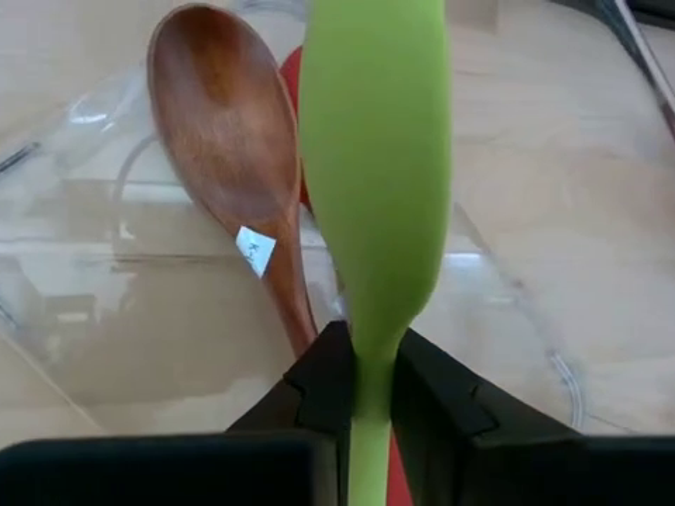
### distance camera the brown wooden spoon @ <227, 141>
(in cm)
approximately 14.0 centimeters

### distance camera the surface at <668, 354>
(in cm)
approximately 22.7 centimeters

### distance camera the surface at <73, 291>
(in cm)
approximately 13.6 centimeters

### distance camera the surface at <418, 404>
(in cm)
approximately 7.6 centimeters

